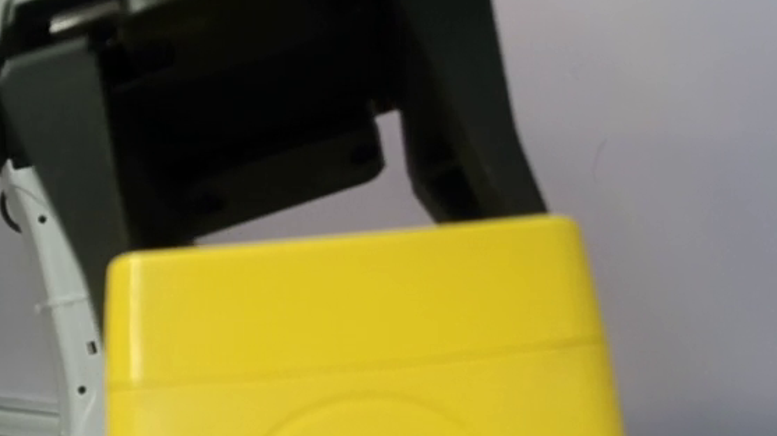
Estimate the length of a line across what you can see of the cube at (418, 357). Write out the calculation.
Physical size ≈ 5.7 cm
Endpoints: (108, 357), (608, 357)
Size in the image = 608 − 108 = 500 px
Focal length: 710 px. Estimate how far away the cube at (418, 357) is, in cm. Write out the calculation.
Depth = focal length × physical size ÷ size in the image = 710 × 5.7 ÷ 500 = 8.1 cm
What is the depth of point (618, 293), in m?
0.655
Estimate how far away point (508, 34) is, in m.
0.585
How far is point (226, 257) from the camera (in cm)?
8.0
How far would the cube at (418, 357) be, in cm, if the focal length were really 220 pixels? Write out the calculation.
Depth = focal length × physical size ÷ size in the image = 220 × 5.7 ÷ 500 = 2.5 cm
